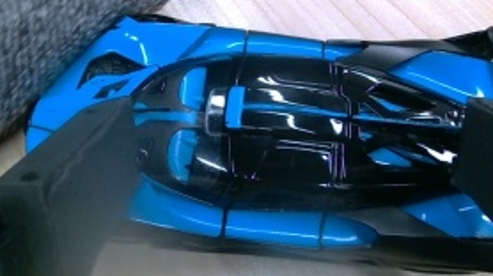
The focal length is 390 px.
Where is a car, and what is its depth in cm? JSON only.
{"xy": [300, 128], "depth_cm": 9.4}
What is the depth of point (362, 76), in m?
0.10
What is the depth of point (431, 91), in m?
0.11
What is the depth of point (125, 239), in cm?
9.3
